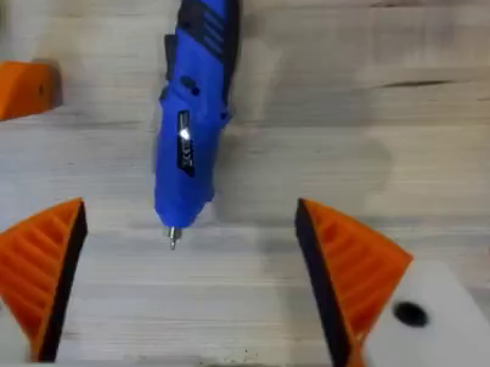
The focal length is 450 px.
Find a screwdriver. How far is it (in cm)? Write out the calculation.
Pixel: (191, 117)
Edges: (161, 111), (229, 116)
Span in the image = √((229 − 161)² + (116 − 111)²) = 68 px
True span ≈ 5.2 cm
Distance from the camera = focal length × true span / span in the image = 450 × 5.2 / 68 = 34.4 cm
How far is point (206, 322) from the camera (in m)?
0.425
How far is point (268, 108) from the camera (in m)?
0.368
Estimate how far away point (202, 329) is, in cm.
42.8
